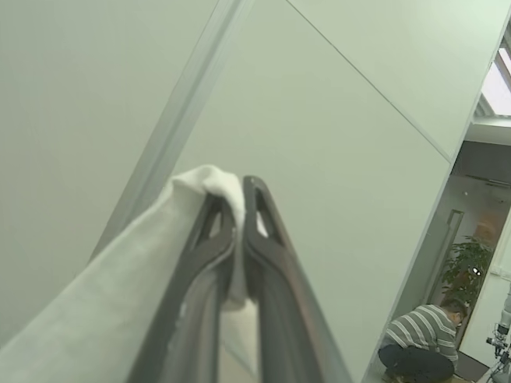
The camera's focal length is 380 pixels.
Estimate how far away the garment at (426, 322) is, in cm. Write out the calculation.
Actual size: about 30.8 cm
Opposite edges: (420, 348), (431, 305)
Size in the image = sqrt((431 - 420)^2 + (348 - 305)^2) = 44 px
Depth = focal length * actual size / size in the image = 380 * 30.8 / 44 = 266.0 cm
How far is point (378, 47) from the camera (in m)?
0.855
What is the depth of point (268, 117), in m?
0.730
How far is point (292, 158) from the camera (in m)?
0.785
